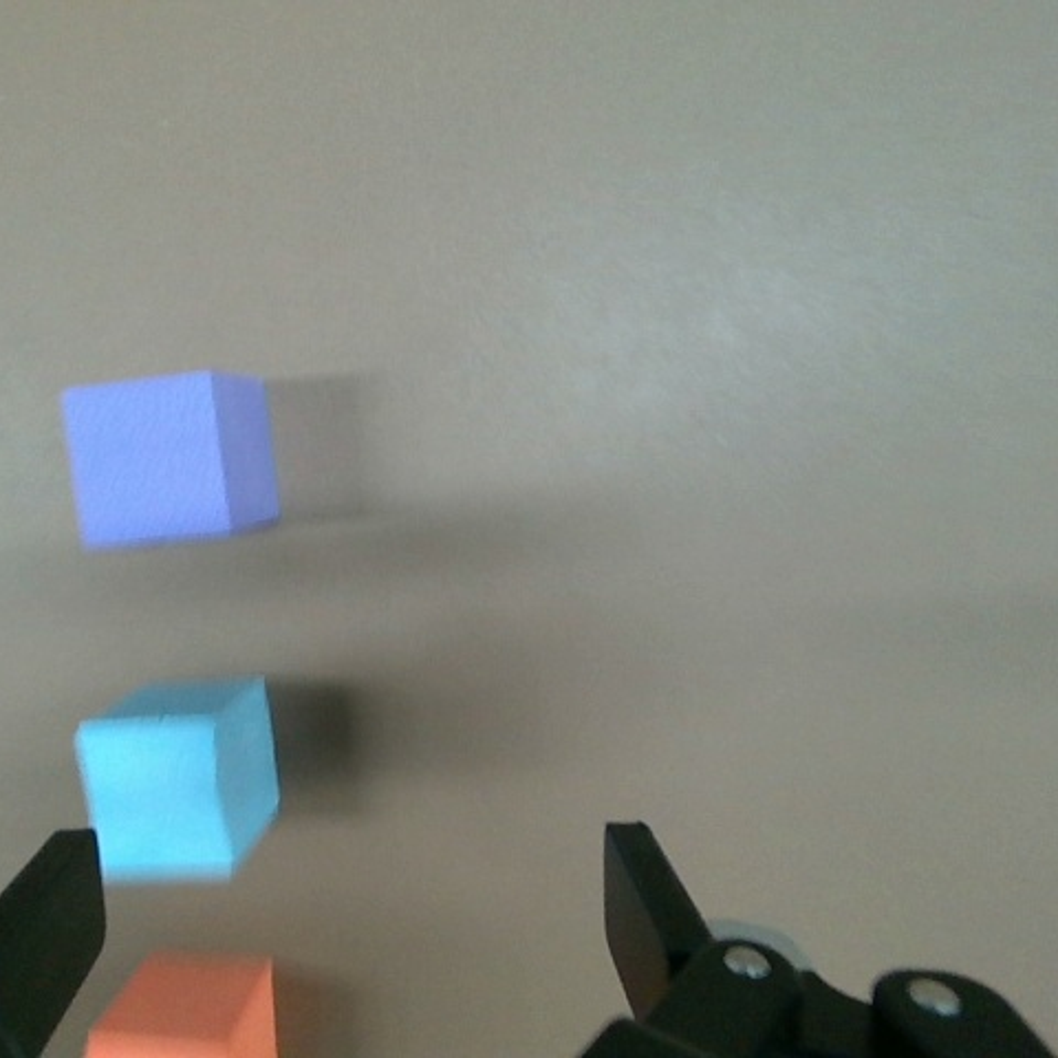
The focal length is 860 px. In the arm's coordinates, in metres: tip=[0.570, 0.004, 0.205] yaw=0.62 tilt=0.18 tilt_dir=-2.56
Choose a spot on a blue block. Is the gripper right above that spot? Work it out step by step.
Blue block: at (177, 765)
Spot straight below the gripper: (467, 617)
Gap right in the image: about -0.103 m
Gap up in the image: about -0.044 m
Image right, in the arm's axes = (cos(yaw), sin(yaw)) = (cos(0.62), sin(0.62)) = (0.814, 0.581)
Image up, in the arm's axes = (-sin(yaw), cos(yaw)) = (-0.581, 0.814)
Move = gap right * image right + gap up * image up = -0.103 * (0.814, 0.581) + (-0.044) * (-0.581, 0.814) = (-0.058, -0.096) m
Goal = tip + move = (0.570, 0.004) + (-0.058, -0.096) = (0.512, -0.092) m
Length of the move = sqrt((-0.058)^2 + (-0.096)^2) = 0.112 m
Lined up (within 0.02 m)? 0.112 >= 0.02, so no
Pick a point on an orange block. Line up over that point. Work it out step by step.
Orange block: at (188, 1003)
Spot straight below the gripper: (467, 617)
Gap right in the image: about -0.122 m
Gap up in the image: about -0.172 m
Image right, in the arm's axes = (cos(yaw), sin(yaw)) = (cos(0.62), sin(0.62)) = (0.814, 0.581)
Image up, in the arm's axes = (-sin(yaw), cos(yaw)) = (-0.581, 0.814)
Move = gap right * image right + gap up * image up = -0.122 * (0.814, 0.581) + (-0.172) * (-0.581, 0.814) = (0.001, -0.211) m
Goal = tip + move = (0.570, 0.004) + (0.001, -0.211) = (0.571, -0.207) m
Length of the move = sqrt(0.001^2 + (-0.211)^2) = 0.211 m
Lined up before the move (within 0.02 m)? 0.211 >= 0.02, so no
